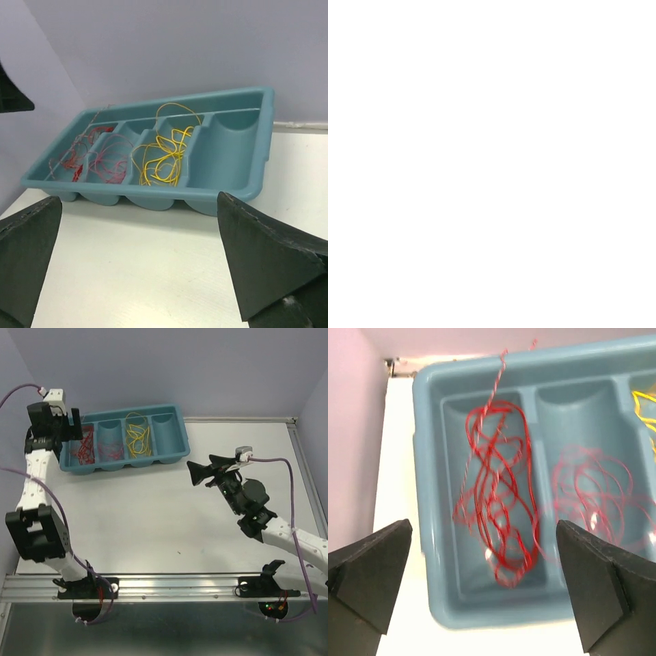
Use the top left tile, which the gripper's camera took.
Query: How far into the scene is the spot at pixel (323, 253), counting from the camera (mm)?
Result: 70 mm
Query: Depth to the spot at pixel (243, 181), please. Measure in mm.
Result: 481 mm
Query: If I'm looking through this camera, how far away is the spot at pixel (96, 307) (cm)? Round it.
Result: 40 cm
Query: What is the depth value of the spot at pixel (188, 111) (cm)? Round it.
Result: 63 cm
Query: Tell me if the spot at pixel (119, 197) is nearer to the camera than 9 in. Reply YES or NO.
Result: NO
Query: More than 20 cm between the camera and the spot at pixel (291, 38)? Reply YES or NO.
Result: YES
